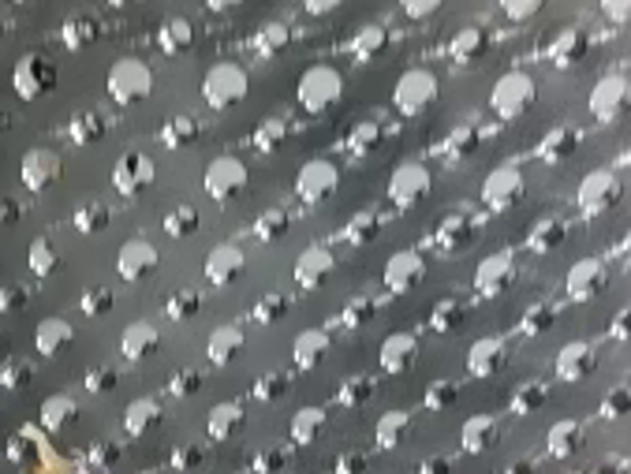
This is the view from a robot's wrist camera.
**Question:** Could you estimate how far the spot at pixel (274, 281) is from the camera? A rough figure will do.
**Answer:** Its depth is about 25 cm.

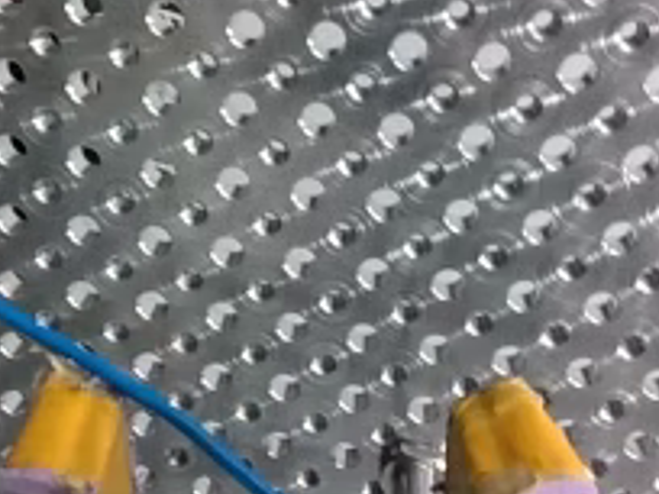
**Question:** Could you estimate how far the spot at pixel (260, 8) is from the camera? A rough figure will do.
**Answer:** Its depth is about 24 cm.

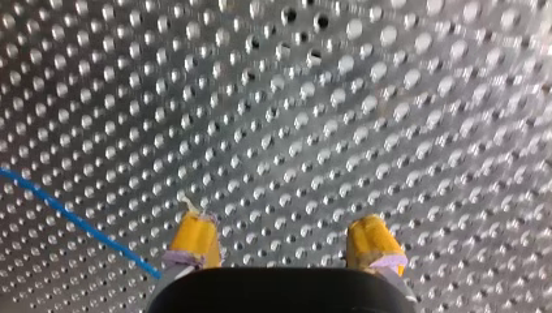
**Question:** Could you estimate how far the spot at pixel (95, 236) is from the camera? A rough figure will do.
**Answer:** Its depth is about 34 cm.

